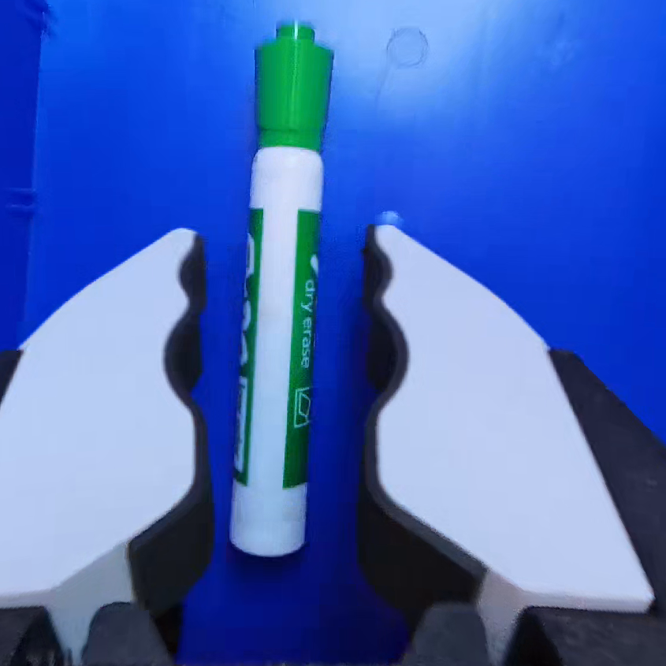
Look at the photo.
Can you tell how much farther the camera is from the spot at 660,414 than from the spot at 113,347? roughly 7.2 centimeters
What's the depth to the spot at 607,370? roughly 16.3 centimeters
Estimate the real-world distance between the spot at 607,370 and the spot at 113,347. roughly 12.2 centimeters
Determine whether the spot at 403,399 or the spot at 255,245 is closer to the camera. the spot at 403,399
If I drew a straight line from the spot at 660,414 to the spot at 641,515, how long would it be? roughly 10.1 centimeters
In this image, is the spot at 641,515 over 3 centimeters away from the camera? yes
